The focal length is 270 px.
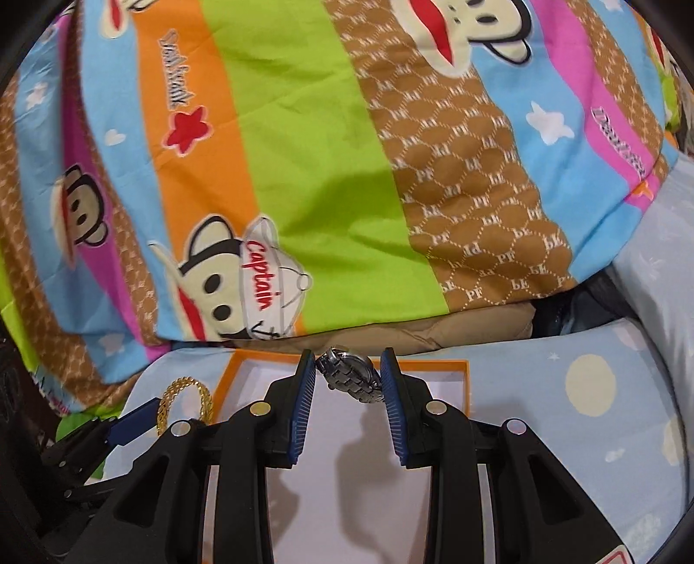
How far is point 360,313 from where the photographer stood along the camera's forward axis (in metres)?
0.28

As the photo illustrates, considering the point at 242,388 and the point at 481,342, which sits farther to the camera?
the point at 481,342

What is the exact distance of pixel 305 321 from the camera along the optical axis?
0.952 feet

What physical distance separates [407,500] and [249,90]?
1.386ft

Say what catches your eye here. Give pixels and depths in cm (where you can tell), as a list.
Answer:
- silver metal watch (353,377): 11.8 cm
- bangle (184,401)

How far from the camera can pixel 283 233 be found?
28.0cm

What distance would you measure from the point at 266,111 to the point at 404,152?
0.17 metres

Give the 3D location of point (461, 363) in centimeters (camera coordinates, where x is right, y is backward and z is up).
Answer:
(8.0, -17.4, -5.1)

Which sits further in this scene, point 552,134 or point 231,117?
point 231,117

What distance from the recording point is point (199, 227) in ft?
0.94

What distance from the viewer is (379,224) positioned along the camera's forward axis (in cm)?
27.0

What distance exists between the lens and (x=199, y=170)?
263 millimetres

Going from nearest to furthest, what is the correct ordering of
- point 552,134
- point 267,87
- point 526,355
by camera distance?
1. point 526,355
2. point 552,134
3. point 267,87

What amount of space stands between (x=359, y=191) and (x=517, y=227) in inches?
6.03

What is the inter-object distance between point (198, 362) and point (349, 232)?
0.800ft

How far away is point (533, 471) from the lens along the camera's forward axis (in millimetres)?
46

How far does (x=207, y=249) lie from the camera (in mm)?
290

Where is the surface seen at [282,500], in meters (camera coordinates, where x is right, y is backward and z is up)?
(-0.051, -0.154, -0.158)
